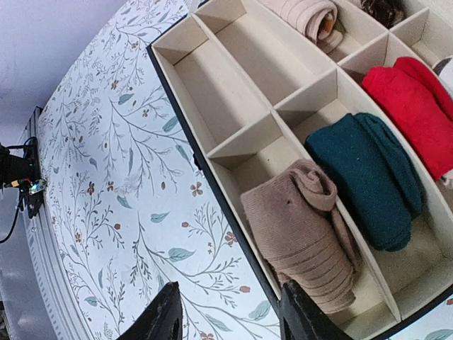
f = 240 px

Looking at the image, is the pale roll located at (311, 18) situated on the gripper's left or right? Right.
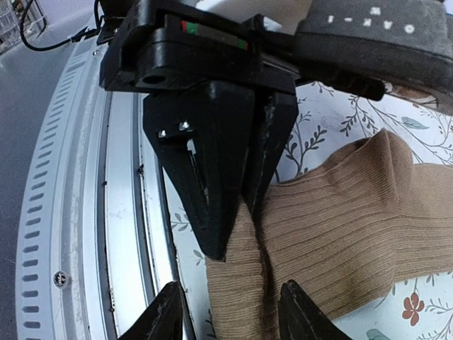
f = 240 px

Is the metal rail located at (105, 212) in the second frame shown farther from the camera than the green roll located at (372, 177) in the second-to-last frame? Yes.
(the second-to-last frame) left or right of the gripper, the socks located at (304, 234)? Right.
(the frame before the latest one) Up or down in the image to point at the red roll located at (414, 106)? Up.
